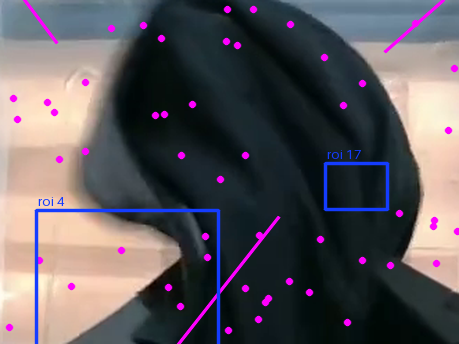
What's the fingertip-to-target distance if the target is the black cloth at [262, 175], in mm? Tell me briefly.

Looks like 29 mm.

